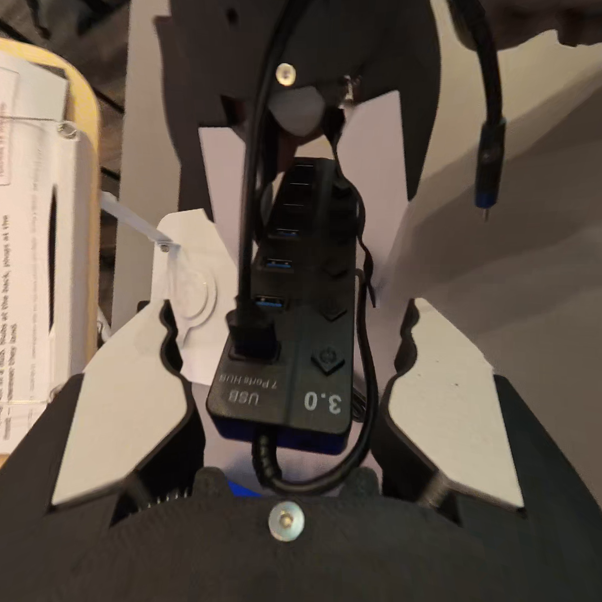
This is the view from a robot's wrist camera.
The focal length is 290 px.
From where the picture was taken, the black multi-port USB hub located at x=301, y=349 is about 4 in away.
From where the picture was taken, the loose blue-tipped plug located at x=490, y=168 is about 5 in away.
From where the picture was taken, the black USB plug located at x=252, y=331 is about 4 in away.
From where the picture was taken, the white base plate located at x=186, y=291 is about 15 in away.
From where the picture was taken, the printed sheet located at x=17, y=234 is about 8 in away.
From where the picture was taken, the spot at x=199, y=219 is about 15 in away.
